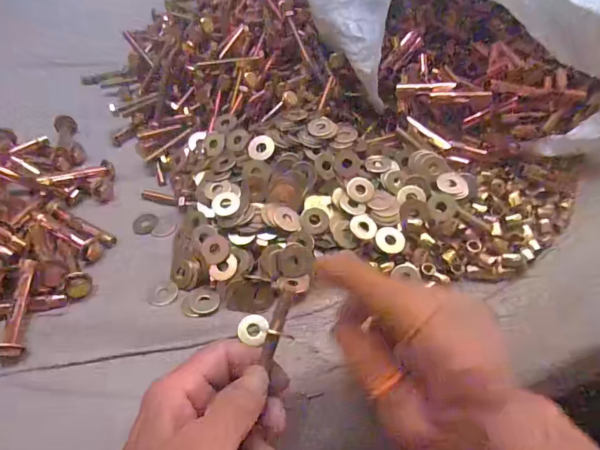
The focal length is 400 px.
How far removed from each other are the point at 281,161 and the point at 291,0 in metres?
0.197

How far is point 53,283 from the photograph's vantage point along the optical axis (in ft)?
0.907

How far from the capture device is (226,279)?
0.284 metres

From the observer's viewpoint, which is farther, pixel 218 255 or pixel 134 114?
pixel 134 114

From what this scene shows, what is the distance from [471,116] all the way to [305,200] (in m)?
0.157

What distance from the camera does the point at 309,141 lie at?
319mm

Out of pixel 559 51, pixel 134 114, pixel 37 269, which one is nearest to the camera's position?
pixel 37 269

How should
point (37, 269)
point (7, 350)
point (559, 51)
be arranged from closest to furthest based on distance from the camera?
point (7, 350) → point (37, 269) → point (559, 51)

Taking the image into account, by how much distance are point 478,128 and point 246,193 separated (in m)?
0.200

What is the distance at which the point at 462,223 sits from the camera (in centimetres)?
29.9

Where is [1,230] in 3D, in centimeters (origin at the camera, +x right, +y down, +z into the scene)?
(-21.5, 0.4, 28.0)

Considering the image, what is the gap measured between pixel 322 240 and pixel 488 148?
0.165m

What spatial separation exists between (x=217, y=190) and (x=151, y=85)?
0.514 ft

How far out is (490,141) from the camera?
0.340 m

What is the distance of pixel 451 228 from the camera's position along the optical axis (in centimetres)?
29.8

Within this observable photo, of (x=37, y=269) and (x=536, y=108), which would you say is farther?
(x=536, y=108)

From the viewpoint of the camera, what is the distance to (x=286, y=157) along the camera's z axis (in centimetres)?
31.0

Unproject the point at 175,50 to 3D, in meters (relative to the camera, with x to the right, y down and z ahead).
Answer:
(-0.118, -0.165, 0.375)

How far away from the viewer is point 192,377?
19.4 centimetres

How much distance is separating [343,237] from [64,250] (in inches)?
8.37

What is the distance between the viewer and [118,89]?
1.410ft

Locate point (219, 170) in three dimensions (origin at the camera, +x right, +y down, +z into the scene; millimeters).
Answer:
(-63, -43, 315)

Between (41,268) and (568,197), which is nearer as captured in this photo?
(41,268)
